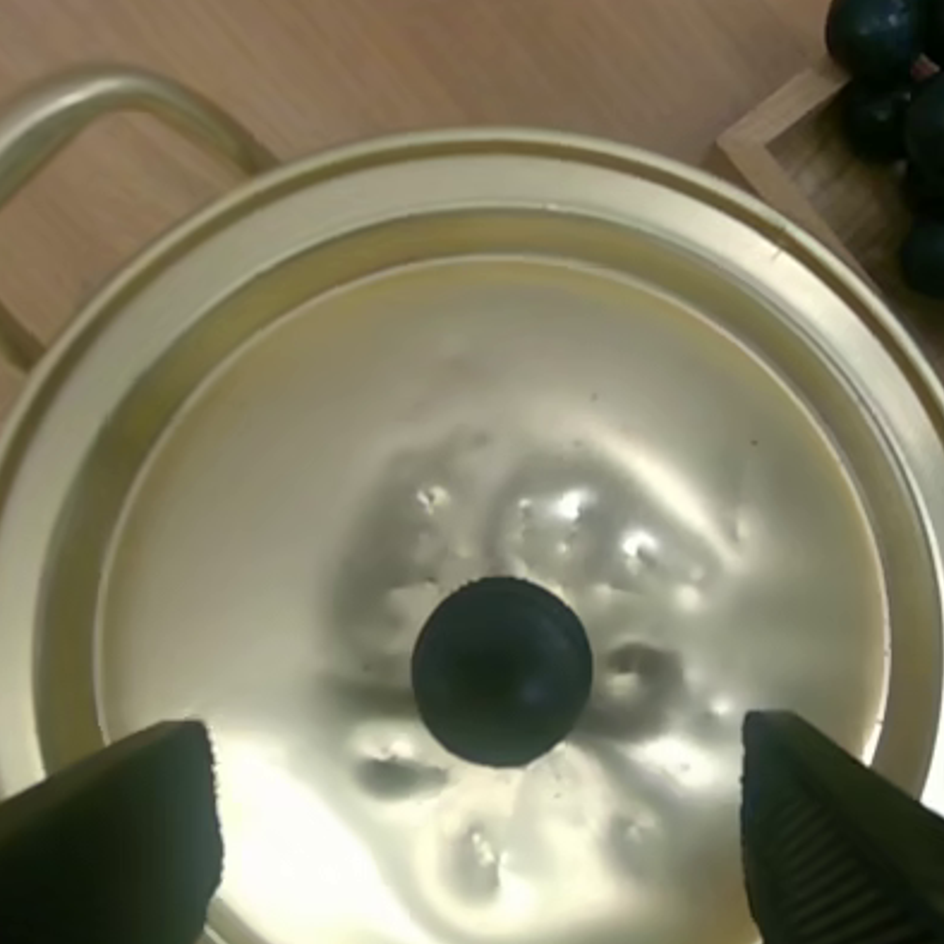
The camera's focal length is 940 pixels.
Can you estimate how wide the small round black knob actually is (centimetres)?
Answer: ~2.4 cm
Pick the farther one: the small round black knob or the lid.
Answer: The lid
